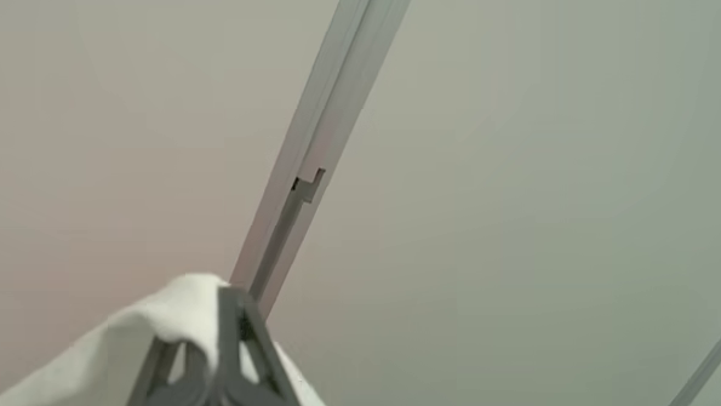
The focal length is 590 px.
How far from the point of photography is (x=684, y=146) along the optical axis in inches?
34.96

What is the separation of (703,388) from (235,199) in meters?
1.07

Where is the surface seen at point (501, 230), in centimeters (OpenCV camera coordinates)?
(16.1, 3.5, 75.3)

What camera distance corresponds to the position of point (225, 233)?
1.730 ft

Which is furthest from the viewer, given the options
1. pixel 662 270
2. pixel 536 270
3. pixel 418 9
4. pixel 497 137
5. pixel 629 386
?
pixel 629 386

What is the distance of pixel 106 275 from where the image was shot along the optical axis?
46.9cm

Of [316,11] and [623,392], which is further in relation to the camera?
[623,392]

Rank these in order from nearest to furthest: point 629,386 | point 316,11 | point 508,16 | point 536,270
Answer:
point 316,11
point 508,16
point 536,270
point 629,386

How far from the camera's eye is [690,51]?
2.651 feet

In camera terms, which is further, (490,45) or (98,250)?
(490,45)

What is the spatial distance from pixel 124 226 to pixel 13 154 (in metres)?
0.11

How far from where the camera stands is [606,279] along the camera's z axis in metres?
0.93

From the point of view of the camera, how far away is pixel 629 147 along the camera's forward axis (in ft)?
2.70

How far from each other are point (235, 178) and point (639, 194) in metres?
0.59

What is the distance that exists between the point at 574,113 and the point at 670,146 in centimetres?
21.0

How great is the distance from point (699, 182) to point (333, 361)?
596 millimetres

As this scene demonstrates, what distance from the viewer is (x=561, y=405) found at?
1.04 metres

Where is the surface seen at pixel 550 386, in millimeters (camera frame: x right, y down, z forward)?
(292, 287, 984)

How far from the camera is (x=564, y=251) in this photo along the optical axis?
84.1cm

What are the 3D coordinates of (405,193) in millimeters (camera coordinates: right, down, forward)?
(44, -9, 643)

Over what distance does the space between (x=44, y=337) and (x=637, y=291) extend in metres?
0.86

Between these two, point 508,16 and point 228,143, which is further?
point 508,16

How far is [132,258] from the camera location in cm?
47.8
